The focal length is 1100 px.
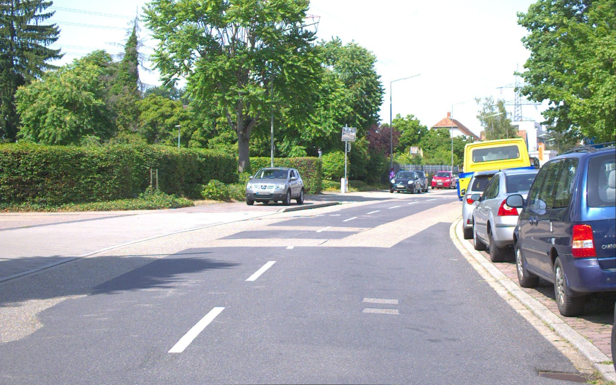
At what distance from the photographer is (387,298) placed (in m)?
12.6

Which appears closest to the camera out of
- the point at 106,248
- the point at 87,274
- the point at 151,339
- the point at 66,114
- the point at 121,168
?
the point at 151,339

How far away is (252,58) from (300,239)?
33418mm

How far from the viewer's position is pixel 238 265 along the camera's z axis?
1613 cm

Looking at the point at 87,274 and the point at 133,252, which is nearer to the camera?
the point at 87,274

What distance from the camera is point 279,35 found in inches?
2097

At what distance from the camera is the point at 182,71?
183ft

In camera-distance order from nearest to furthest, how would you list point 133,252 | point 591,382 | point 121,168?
point 591,382, point 133,252, point 121,168

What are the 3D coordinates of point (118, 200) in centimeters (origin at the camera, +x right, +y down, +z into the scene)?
(-680, 44, 3985)

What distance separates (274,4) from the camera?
52651 mm

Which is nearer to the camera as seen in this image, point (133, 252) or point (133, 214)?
point (133, 252)

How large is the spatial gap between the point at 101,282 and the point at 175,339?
17.4 feet

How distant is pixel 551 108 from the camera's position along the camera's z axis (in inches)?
1990

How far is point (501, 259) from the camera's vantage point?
58.7 feet

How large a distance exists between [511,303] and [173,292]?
12.9 ft

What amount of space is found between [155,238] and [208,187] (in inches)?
1013

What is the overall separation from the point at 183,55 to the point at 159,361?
4733cm

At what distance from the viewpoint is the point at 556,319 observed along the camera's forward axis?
11.2 meters

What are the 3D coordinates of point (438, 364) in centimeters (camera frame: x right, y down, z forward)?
(105, 139, 873)

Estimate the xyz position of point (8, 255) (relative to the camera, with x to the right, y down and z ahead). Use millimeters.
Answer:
(-5021, 1129, 18563)

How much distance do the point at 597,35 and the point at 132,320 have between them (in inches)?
1434

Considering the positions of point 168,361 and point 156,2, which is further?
point 156,2

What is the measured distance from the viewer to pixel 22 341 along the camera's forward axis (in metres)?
9.45
